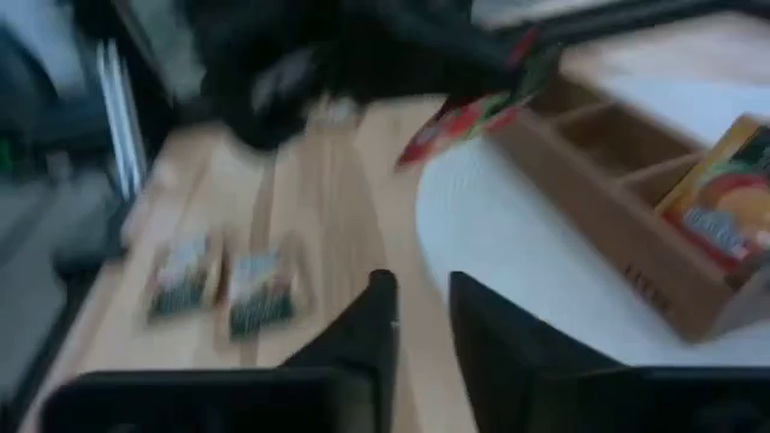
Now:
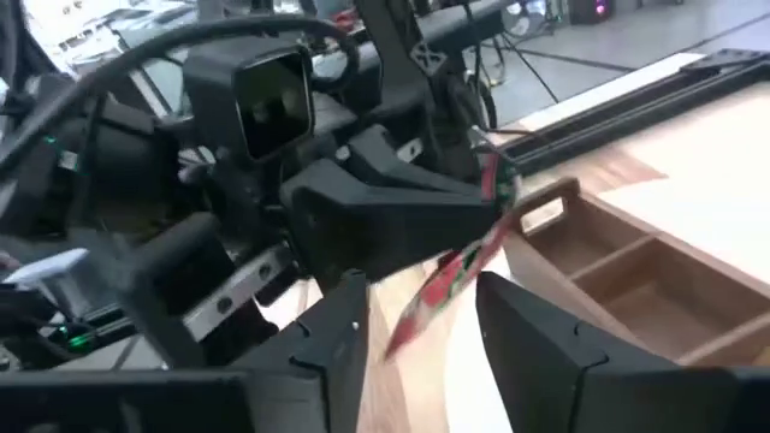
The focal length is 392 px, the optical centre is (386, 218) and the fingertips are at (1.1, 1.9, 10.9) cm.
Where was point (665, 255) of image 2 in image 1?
[621, 117]
